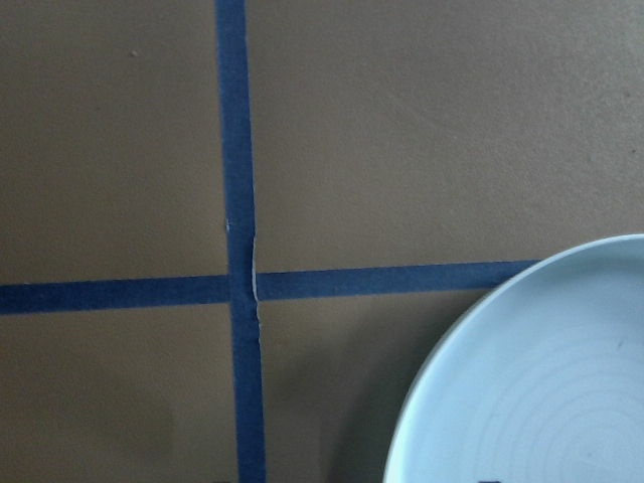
- Estimate how far from the lens the pale grey-blue plate at (533, 393) is.
[A] 13.6 inches [B] 7.4 inches [C] 4.0 inches
- B
- Compute the depth of the point at (528, 316) in camera coordinates.
[A] 5.0 inches [B] 7.2 inches
- B
- What depth would a depth sensor at the camera report for the point at (400, 139)?
[A] 20.4 inches [B] 7.1 inches [C] 34.7 inches [D] 12.0 inches
- B
